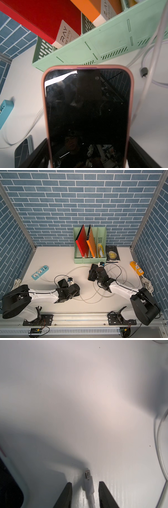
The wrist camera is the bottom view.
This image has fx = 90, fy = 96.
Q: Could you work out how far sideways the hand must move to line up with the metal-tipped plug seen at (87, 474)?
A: 0.2cm right
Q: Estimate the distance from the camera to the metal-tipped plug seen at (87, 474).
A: 10.4cm
